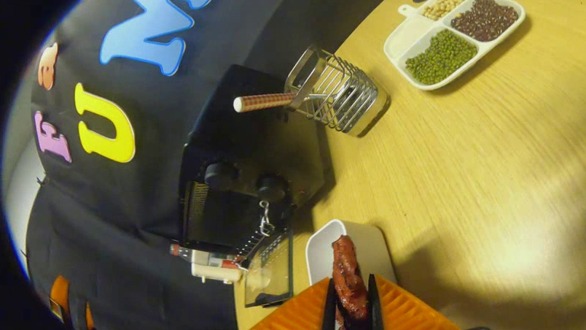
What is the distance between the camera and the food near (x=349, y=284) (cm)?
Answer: 10.8
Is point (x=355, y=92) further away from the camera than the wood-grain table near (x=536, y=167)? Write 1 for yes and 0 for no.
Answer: 1
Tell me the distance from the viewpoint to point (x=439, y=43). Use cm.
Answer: 17.5
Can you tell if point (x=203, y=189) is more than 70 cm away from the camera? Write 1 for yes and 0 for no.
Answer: 0
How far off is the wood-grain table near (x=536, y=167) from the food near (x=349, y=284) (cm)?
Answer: 14.5
